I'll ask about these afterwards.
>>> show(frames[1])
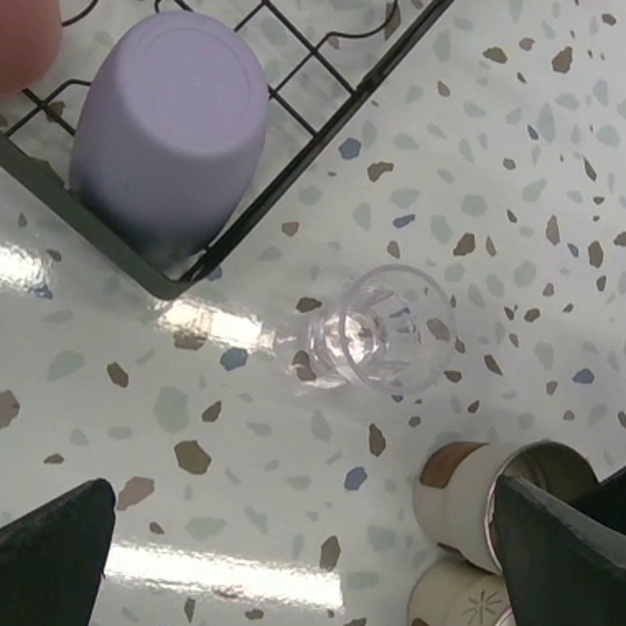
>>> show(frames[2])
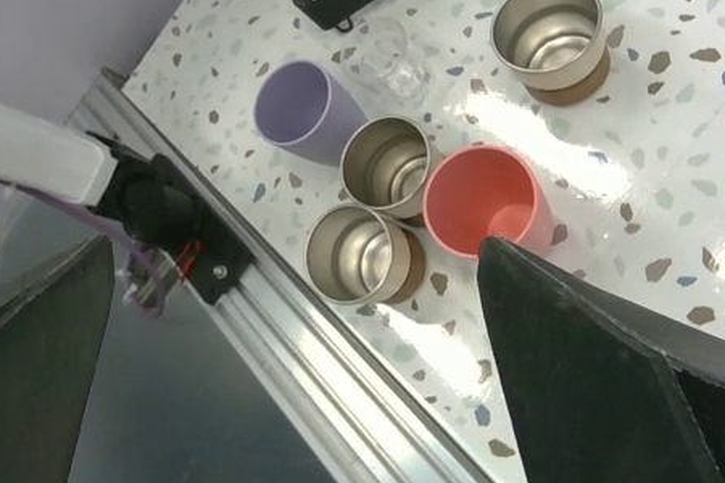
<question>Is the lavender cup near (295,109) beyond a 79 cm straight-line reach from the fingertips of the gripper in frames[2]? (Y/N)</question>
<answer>N.</answer>
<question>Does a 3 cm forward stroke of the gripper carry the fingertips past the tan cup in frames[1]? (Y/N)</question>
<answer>N.</answer>
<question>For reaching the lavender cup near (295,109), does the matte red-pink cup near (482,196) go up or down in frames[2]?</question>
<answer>up</answer>
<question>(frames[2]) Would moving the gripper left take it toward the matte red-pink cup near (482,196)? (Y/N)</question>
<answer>N.</answer>
